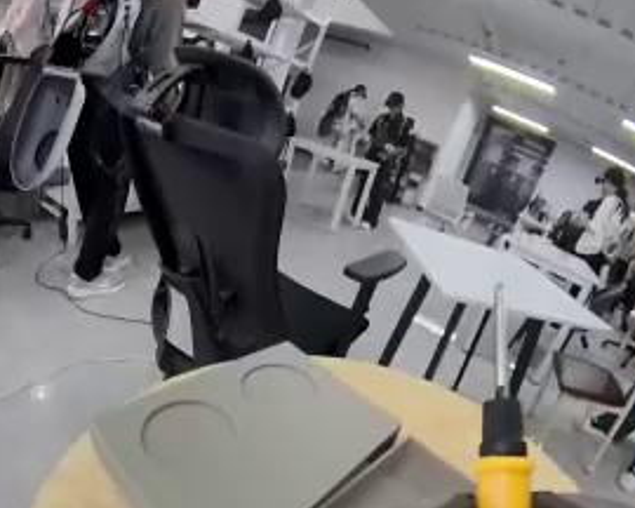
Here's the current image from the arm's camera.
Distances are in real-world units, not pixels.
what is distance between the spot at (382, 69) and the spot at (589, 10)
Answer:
About 3.50 m.
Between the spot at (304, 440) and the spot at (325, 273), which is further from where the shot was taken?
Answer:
The spot at (325, 273) sits farther back.
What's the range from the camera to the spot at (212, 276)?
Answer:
Roughly 0.89 m.
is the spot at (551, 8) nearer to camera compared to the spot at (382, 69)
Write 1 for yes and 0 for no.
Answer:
1
